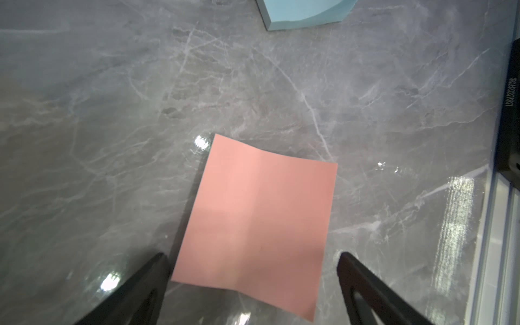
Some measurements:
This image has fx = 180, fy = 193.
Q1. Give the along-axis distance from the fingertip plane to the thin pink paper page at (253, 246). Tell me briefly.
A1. 0.012 meters from the fingertips.

